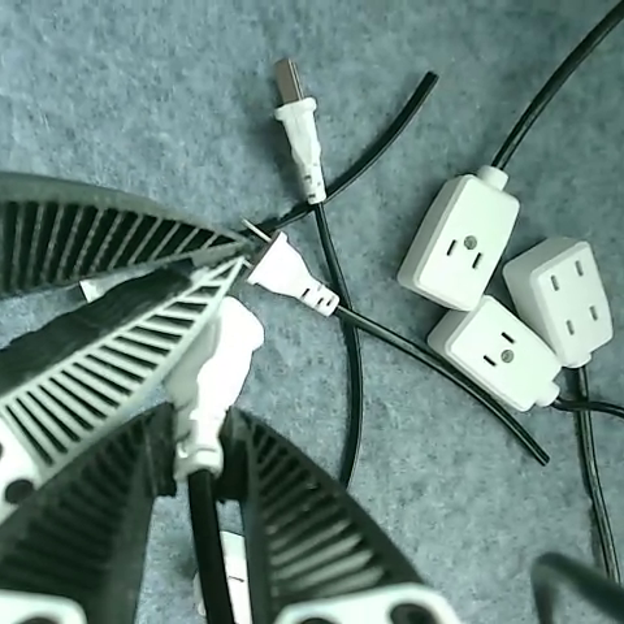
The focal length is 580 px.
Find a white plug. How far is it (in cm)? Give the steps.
Location: (225, 336)
Edge pixels: (175, 477), (235, 299)
Apparent size = √((235 - 175)² + (477 - 299)²) = 188 px
Physical size ≈ 4.0 cm
Distance from the camera = focal length · physical size / apparent size = 580 · 4.0 / 188 = 12.3 cm
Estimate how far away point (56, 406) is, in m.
0.113
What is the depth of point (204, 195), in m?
0.233
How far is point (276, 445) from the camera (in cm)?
11.0
